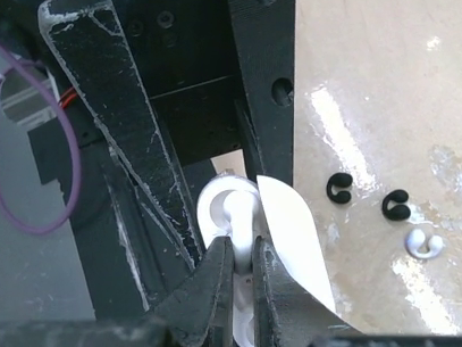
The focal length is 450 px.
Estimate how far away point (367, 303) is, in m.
0.363
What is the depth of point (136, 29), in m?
0.143
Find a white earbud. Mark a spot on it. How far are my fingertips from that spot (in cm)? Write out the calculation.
Where the fingertips would meet: pixel (244, 246), depth ≈ 14.9 cm
White earbud: pixel (417, 237), depth ≈ 36.5 cm
Ahead = object depth − fingertip depth = 36.5 − 14.9 = 21.6 cm
Right of the fingertips ≈ 14.0 cm
Down from the fingertips ≈ 1.9 cm
Total distance = √(ahead² + right² + down²) = √(21.6² + 14.0² + 1.9²) = 25.8 cm
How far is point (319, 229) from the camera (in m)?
0.388
